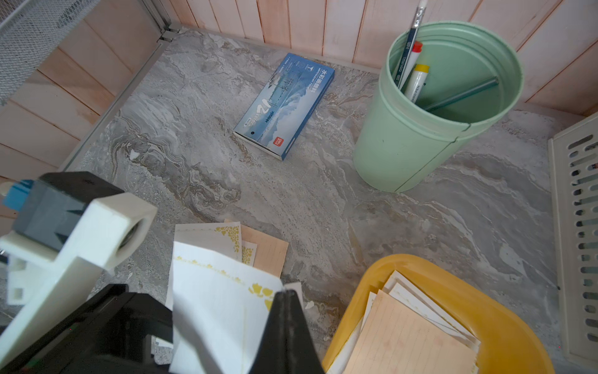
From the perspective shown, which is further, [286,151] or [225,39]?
[225,39]

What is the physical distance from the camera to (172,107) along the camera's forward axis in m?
0.43

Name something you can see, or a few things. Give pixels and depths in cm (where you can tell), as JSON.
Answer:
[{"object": "storage box", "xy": [485, 307], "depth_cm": 21.1}, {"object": "stationery paper", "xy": [404, 340], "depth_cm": 23.6}, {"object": "white sheet", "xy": [213, 307]}]

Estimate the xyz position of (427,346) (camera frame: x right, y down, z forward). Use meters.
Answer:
(0.157, 0.168, 0.232)

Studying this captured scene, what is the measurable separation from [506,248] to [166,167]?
52.0 centimetres

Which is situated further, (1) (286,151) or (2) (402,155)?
(1) (286,151)

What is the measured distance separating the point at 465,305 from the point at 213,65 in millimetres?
556

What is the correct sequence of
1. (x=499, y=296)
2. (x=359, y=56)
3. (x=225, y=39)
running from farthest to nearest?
(x=225, y=39) > (x=359, y=56) > (x=499, y=296)

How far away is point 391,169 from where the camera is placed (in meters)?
0.26

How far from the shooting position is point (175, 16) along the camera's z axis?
0.51 metres

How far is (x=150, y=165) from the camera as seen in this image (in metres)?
0.38

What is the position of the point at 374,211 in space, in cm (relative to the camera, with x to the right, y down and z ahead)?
(12.7, 3.6, 30.2)

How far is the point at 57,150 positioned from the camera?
418 mm

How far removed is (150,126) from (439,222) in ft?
1.72

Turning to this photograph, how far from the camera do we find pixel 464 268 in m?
0.26

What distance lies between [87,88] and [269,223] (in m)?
0.47

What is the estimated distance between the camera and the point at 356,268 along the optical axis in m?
0.28

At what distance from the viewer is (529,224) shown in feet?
0.88
